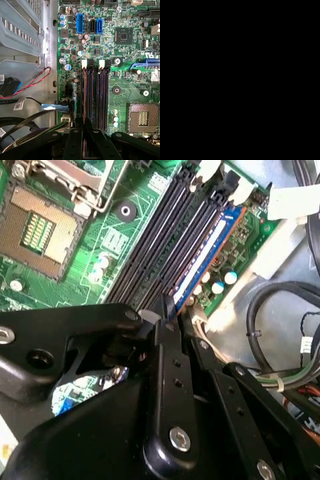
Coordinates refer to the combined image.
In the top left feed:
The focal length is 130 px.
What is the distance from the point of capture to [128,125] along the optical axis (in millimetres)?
184

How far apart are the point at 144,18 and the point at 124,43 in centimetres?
4.0

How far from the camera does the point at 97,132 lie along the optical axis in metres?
0.116

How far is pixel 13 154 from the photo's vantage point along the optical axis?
0.076 m

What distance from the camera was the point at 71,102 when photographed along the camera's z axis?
17.1 centimetres

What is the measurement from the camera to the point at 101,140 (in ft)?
0.324

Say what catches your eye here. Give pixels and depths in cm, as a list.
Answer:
- ram (83, 96): 16.9 cm
- socket (142, 118): 18.4 cm

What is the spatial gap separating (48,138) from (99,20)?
146 millimetres

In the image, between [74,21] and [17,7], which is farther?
[74,21]

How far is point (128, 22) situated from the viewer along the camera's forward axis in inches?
6.83

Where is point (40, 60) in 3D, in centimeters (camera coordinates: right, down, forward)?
(-4.9, -2.3, 15.9)

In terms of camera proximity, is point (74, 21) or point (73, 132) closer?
point (73, 132)

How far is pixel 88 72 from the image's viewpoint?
0.543 feet

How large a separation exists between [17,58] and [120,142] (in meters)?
0.168

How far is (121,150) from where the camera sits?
10.1 cm

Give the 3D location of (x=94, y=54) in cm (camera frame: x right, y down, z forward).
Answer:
(1.9, -3.4, 17.6)

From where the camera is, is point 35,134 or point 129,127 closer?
point 35,134

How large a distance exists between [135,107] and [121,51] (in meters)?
0.077
